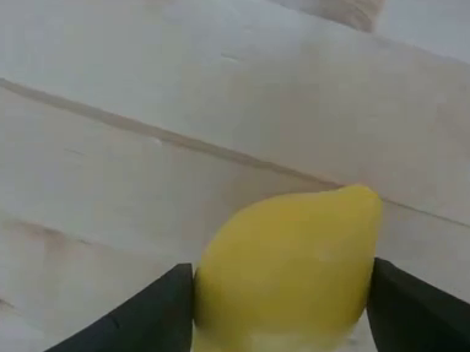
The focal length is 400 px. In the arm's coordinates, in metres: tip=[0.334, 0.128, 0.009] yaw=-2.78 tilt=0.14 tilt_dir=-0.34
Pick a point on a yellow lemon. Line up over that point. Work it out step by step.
Yellow lemon: pixel (284, 277)
Going straight down, the gripper lands at: (280, 276)
Gap right in the picture ≈ 0.000 m
Gap up in the picture ≈ 0.009 m
Picture right, in the arm's axes = (cos(yaw), sin(yaw)) = (cos(-2.78), sin(-2.78)) = (-0.935, -0.354)
Picture up, in the arm's axes = (-sin(yaw), cos(yaw)) = (0.354, -0.935)
Move = gap right × picture right + gap up × picture up = 0.000 × (-0.935, -0.354) + 0.009 × (0.354, -0.935) = (0.003, -0.008) m
New position = tip + move = (0.334, 0.128) + (0.003, -0.008) = (0.337, 0.120) m
Distance to move = √(0.003² + (-0.008)²) = 0.009 m
Lined up to begin with (within 0.02 m)? 0.009 < 0.02, so yes
